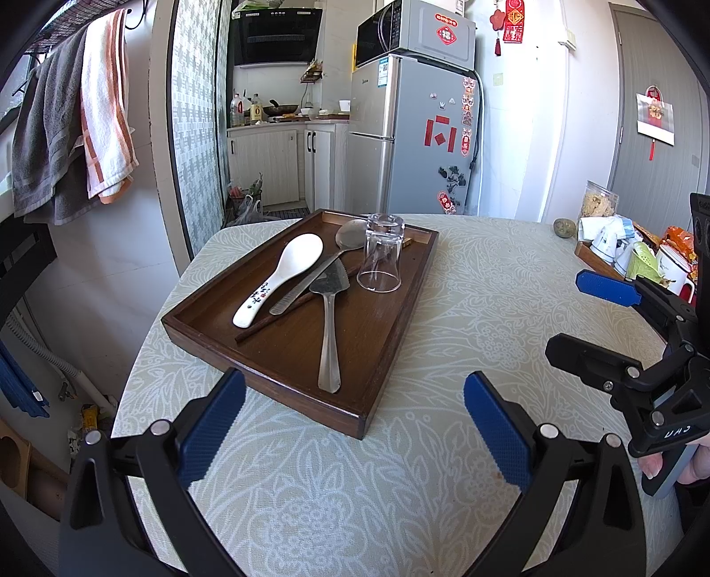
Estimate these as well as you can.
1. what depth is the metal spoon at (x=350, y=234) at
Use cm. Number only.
32.9
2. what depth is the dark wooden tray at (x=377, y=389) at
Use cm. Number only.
14.6
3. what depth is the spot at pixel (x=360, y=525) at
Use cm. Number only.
10.3
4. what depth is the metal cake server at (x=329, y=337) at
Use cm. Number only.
19.7
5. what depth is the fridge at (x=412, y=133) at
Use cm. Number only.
78.4
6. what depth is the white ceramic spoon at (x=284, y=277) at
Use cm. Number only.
24.7
